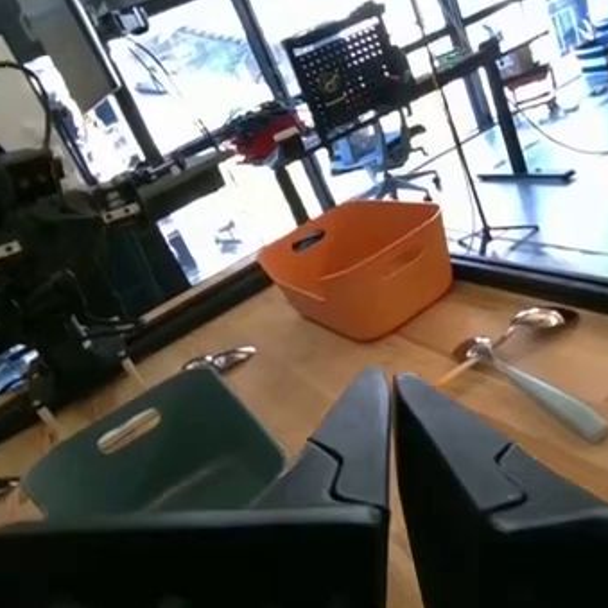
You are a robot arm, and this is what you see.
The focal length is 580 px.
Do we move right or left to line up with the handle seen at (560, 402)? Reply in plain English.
In this image, the handle seen at (560, 402) sits on the gripper's right.
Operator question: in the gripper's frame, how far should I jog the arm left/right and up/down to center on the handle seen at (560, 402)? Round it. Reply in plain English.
To center the handle seen at (560, 402) on the tool axis, the gripper moves 12 centimetres to the right and 13 centimetres down.
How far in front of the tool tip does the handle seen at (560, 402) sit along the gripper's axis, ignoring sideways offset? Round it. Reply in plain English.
To be level with the handle seen at (560, 402), the gripper must still advance 22 centimetres.
